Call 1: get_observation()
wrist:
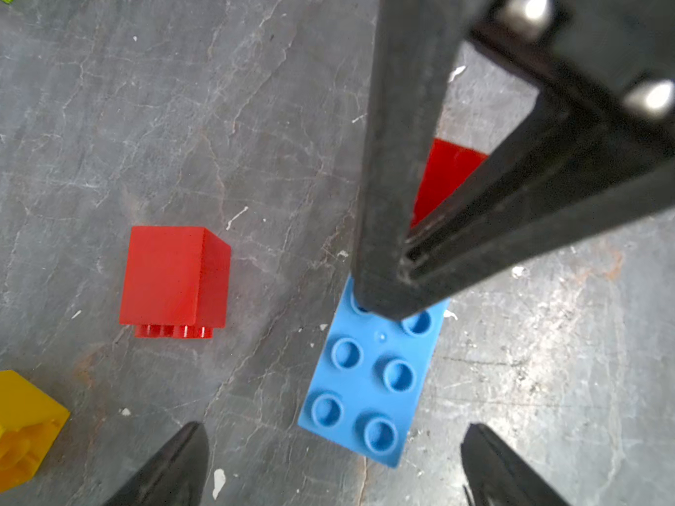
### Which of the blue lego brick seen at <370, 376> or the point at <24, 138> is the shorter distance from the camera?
The blue lego brick seen at <370, 376>.

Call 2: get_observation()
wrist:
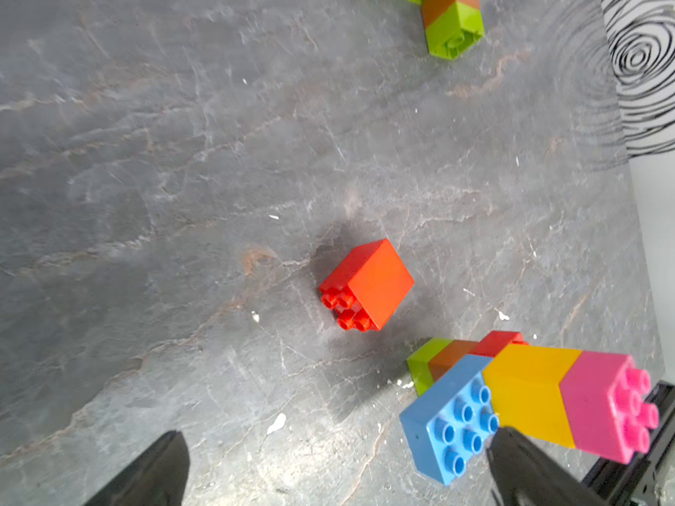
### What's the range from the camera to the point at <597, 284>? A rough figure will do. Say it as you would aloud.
Forty-one centimetres.

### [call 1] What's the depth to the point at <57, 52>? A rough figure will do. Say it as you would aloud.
Twenty centimetres.

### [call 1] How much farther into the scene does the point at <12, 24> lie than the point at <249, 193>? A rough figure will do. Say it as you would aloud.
Three centimetres.

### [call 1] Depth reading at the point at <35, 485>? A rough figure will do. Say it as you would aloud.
Fifteen centimetres.

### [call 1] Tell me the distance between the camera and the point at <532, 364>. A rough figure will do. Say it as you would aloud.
Fifteen centimetres.

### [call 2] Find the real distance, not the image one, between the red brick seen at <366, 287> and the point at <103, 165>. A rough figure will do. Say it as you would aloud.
Thirteen centimetres.

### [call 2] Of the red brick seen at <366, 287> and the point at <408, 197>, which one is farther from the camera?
The point at <408, 197>.

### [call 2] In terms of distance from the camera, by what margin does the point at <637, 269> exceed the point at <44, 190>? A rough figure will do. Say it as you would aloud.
Thirty-six centimetres.

